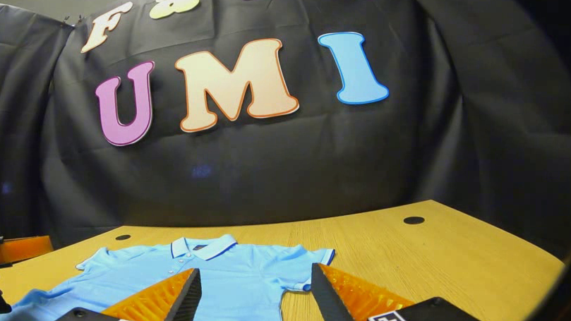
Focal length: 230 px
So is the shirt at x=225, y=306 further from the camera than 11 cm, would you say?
yes
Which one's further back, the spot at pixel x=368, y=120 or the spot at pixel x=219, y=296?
The farther one is the spot at pixel x=368, y=120.
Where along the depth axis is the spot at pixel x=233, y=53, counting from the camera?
63.4 cm.
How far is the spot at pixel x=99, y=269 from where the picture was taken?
The camera is 30.1 cm from the spot at pixel x=99, y=269.
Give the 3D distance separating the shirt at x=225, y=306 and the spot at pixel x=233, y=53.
~73.4 cm
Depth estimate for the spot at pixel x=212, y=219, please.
The spot at pixel x=212, y=219 sits about 66.1 cm away.
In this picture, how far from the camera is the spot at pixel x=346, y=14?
Its depth is about 63.8 cm.
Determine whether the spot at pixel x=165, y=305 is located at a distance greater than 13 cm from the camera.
no
